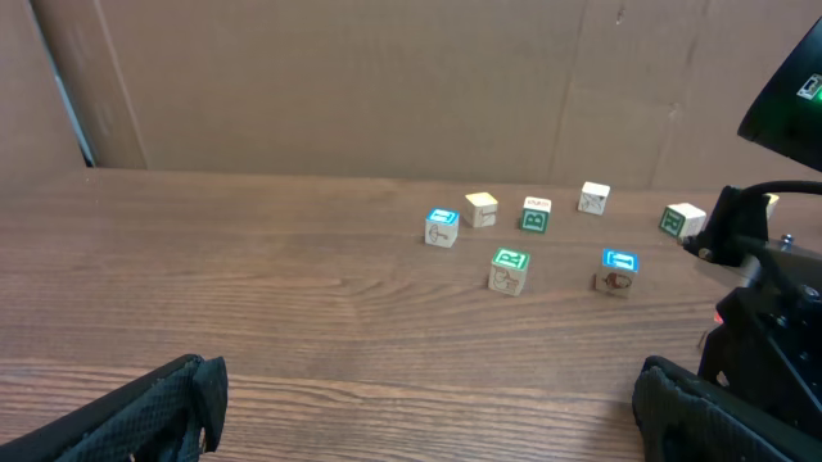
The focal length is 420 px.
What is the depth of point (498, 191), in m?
0.593
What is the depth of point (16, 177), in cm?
59.1
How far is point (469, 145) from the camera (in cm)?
61.4
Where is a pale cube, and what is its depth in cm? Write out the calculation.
Position in the image: (618, 271)
Edge pixels: (611, 294), (624, 251)
Apparent size = √((624 − 611)² + (294 − 251)²) = 45 px
Physical size ≈ 4.2 cm
Distance from the camera = focal length × physical size ÷ apparent size = 420 × 4.2 ÷ 45 = 39.2 cm
